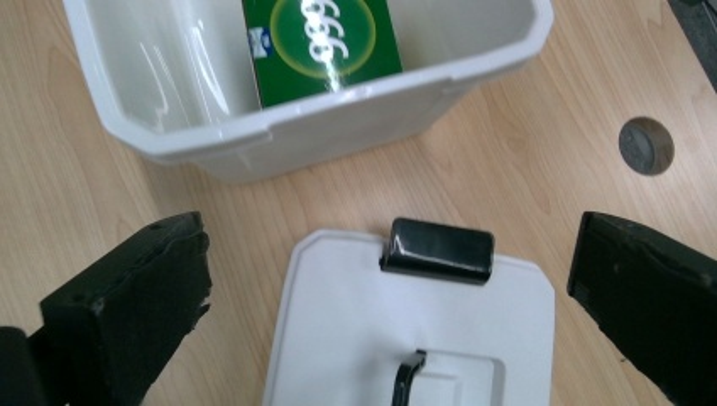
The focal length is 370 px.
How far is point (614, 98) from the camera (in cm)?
29.6
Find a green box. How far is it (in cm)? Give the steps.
Location: (322, 41)
Edges: (252, 54), (390, 23)
Span in pixels = √((390 - 252)² + (54 - 23)²) = 141 px
True span ≈ 7.4 cm
Depth = focal length · true span / span in pixels = 370 · 7.4 / 141 = 19.4 cm
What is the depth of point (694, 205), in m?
0.292
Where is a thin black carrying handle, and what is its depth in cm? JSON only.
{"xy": [405, 389], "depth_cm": 18.4}
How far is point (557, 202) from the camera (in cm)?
27.8
